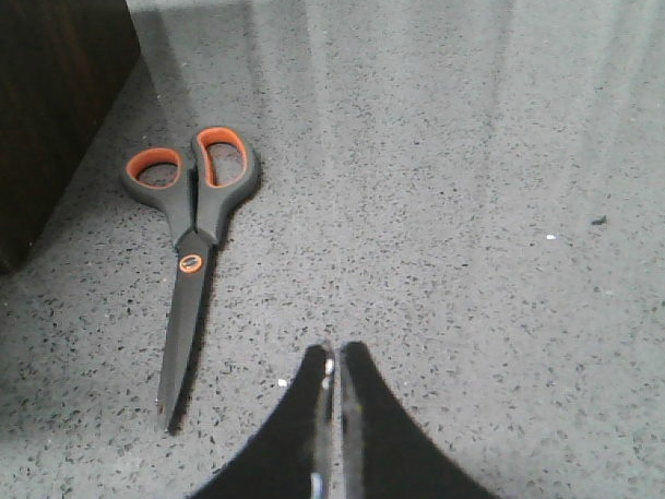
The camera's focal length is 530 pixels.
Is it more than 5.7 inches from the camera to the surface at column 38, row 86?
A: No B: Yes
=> B
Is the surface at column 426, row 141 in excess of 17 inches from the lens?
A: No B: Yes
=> A
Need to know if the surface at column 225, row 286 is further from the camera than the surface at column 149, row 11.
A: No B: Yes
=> A
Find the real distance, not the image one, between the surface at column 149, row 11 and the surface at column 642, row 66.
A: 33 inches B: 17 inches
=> B
